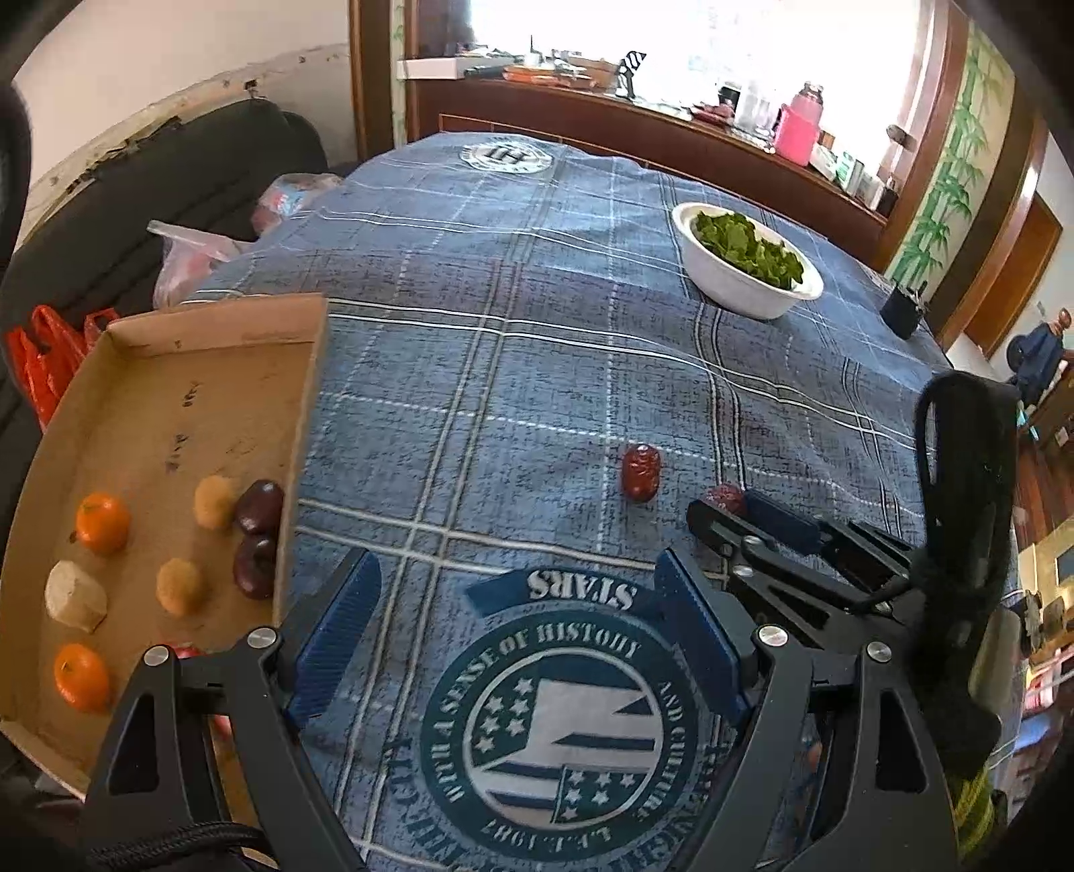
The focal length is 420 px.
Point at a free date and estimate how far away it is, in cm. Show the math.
Pixel: (642, 473)
Edge pixels: (639, 504), (642, 443)
Apparent span = sqrt((642 - 639)^2 + (504 - 443)^2) = 61 px
Physical span ≈ 3.0 cm
Depth = focal length * physical span / apparent span = 420 * 3.0 / 61 = 20.7 cm
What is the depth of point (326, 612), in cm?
8.1
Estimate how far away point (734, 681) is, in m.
0.063
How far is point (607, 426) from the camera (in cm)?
22.8
